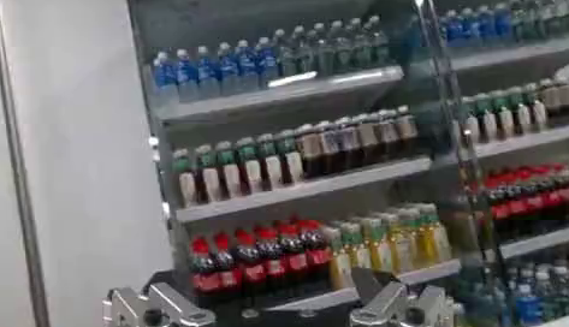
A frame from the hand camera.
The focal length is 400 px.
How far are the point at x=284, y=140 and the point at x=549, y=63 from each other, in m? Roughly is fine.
Around 1.21 meters
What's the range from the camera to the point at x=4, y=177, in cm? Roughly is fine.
Around 160 centimeters
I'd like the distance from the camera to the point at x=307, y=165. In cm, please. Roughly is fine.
Around 136 centimeters
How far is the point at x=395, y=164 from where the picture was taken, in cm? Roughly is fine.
Around 141 centimeters
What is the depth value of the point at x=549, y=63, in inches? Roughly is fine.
Around 69 inches
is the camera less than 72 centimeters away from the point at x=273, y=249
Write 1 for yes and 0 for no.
0
